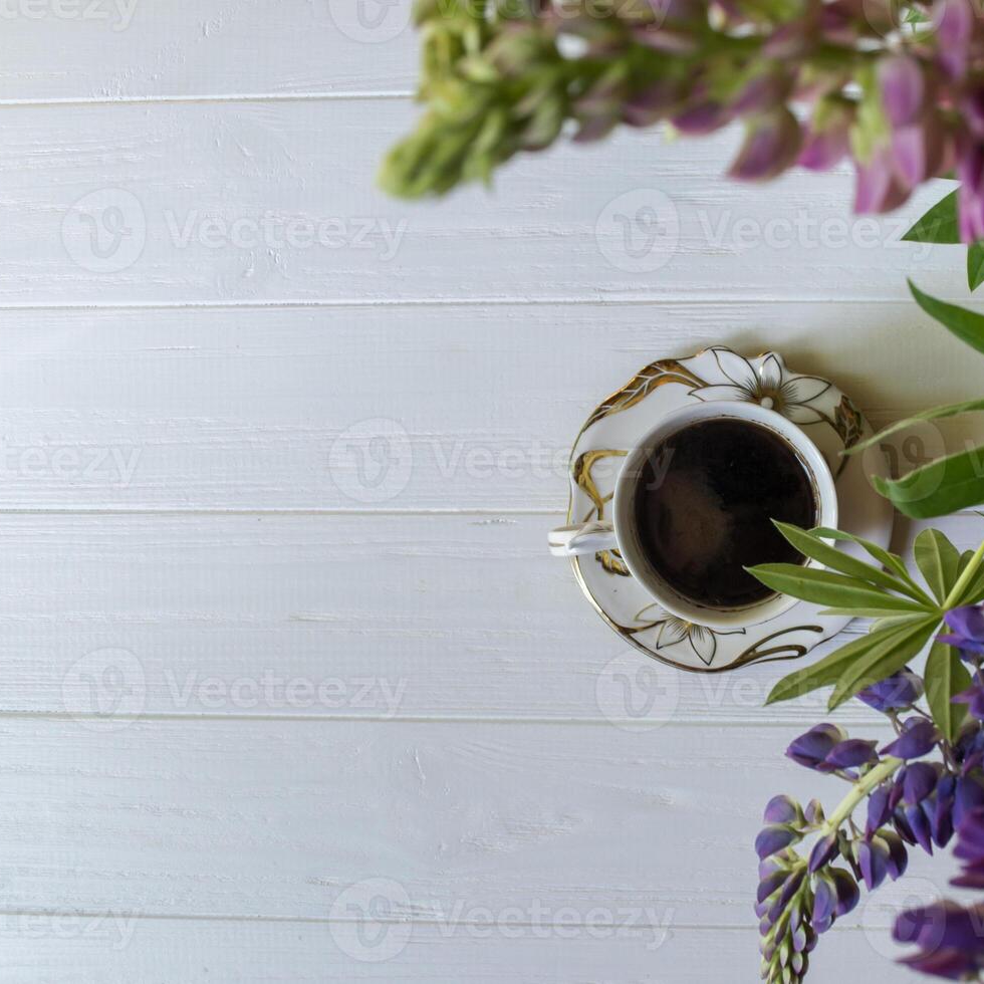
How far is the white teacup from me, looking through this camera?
24.2 inches
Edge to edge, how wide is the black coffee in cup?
2.9 inches
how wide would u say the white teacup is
3.5 inches
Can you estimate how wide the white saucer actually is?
5.5 inches
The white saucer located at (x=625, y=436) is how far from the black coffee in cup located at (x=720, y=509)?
2.2 inches
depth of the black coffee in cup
24.3 inches
